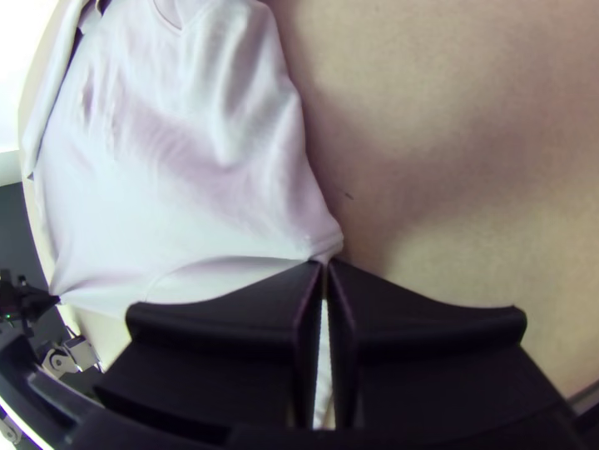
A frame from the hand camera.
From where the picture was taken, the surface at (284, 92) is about 11.4 cm away.
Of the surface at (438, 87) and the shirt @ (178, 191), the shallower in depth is the surface at (438, 87).
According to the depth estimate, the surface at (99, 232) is 22.4 cm from the camera.
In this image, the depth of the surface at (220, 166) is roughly 13.7 cm.
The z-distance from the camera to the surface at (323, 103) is 11.4 cm.
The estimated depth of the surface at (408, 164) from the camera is 10.7 cm.
